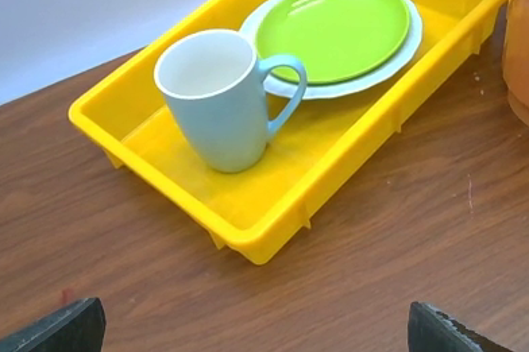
To drag the green plate located at [344, 27] toward the centre of the photo, which way should it be pulled, right or left? Left.
Which side edge of the frame is the green plate located at [344, 27] closest to: right or left? Right.
